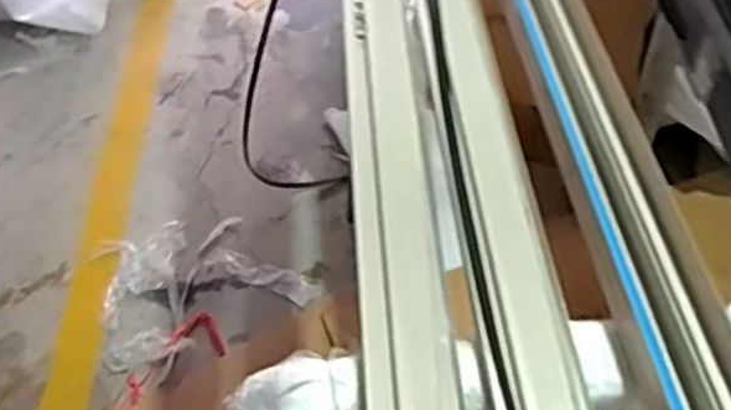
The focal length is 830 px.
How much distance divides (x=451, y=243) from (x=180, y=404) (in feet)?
3.194

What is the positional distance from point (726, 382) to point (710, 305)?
0.273ft

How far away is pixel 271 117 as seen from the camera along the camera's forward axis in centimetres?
222.8

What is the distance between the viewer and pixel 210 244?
78.45 inches

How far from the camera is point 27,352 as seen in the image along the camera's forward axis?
178.2 centimetres

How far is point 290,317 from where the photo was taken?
183.9 cm

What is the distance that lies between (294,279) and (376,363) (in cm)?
110.7

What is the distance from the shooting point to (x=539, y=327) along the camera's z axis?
0.881 metres

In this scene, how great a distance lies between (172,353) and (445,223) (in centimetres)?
101.1

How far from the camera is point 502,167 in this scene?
3.382 ft

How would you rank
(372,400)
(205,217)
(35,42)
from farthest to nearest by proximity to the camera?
1. (35,42)
2. (205,217)
3. (372,400)

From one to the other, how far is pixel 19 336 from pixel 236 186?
0.625 meters

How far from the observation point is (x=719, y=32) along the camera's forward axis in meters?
1.098

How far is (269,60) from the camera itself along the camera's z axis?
239.0 cm

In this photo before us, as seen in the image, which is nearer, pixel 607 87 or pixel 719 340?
pixel 719 340

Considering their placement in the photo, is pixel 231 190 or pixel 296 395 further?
pixel 231 190

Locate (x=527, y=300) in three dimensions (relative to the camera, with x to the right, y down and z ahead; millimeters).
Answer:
(168, 99, 904)

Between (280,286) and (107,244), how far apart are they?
16.56 inches

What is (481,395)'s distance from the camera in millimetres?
831

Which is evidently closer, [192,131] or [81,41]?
[192,131]

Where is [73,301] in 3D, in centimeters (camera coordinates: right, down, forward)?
(-65.4, 21.6, 183.6)

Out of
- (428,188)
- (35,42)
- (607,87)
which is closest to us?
(428,188)

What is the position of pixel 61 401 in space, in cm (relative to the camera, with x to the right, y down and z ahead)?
(-63.3, 40.8, 171.6)
